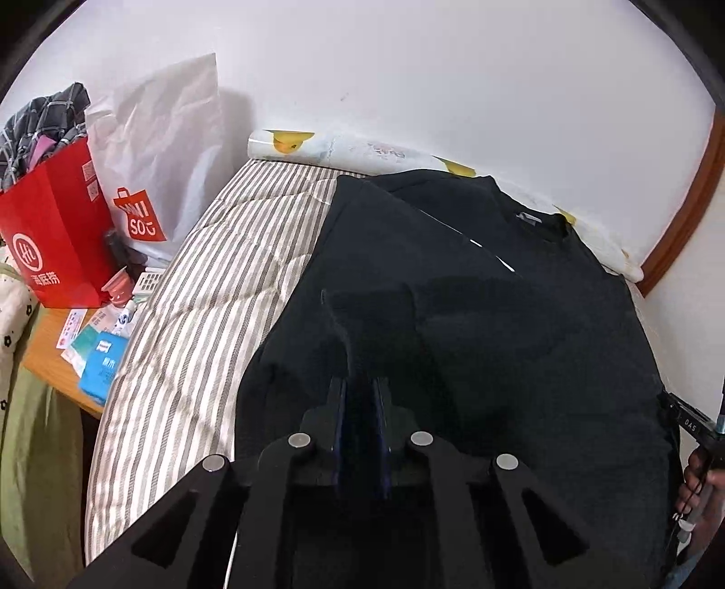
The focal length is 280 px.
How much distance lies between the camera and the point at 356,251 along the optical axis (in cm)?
21.7

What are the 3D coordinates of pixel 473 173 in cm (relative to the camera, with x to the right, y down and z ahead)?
(17.2, -21.0, 35.4)

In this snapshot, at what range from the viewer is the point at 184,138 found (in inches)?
9.73

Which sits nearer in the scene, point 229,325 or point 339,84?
point 229,325

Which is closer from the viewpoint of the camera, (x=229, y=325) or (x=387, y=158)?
(x=229, y=325)

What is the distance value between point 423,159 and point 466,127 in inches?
3.59

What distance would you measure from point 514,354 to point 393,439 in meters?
0.139

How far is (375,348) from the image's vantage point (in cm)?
16.5

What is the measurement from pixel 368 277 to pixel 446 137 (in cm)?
29.4

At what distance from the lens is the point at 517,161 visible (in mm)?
348

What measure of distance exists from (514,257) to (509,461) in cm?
26.6

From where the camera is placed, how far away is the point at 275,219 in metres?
0.251

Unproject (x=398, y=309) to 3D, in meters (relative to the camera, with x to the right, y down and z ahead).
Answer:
(0.026, -0.003, 0.184)

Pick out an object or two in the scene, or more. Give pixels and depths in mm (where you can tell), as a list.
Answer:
- white wall (453, 68)
- dark shirt (476, 317): 191 mm
- striped bed (190, 308): 176 mm

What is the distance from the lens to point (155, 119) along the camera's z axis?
7.90 inches

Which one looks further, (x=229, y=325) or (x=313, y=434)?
(x=229, y=325)

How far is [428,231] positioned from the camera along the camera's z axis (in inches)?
9.57

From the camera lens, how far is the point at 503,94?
0.265m
